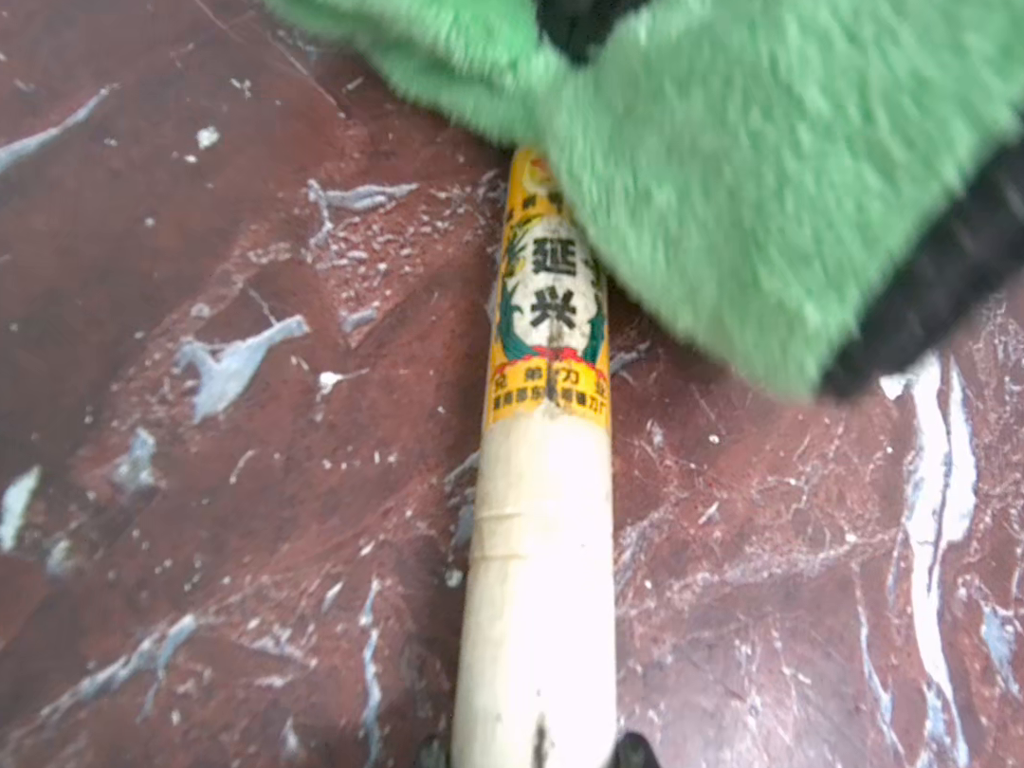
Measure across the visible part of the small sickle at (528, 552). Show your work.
Actual span ≈ 2.2 cm
Edges: (468, 552), (612, 553)
Span in pixels = √((612 − 468)² + (553 − 552)²) = 144 px
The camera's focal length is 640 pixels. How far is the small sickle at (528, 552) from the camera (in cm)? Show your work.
Distance from the camera = focal length × actual span ÷ span in pixels = 640 × 2.2 ÷ 144 = 9.8 cm
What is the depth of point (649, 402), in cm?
13.8
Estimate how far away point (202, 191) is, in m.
0.132
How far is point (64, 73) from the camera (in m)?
0.135
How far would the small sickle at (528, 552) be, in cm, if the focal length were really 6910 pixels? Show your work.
Distance from the camera = focal length × actual span ÷ span in pixels = 6910 × 2.2 ÷ 144 = 105.6 cm
